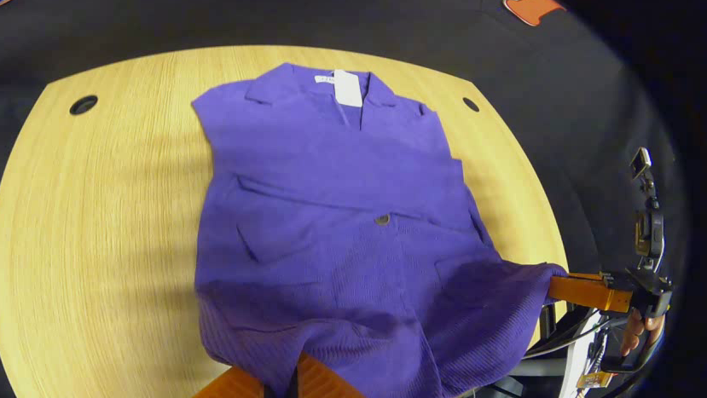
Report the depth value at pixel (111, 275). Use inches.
7 in
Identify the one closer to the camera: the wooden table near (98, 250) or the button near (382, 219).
the wooden table
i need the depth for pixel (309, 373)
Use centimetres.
10 cm
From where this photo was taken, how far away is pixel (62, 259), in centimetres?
17 cm
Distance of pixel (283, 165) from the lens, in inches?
13 in
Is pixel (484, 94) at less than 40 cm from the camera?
no
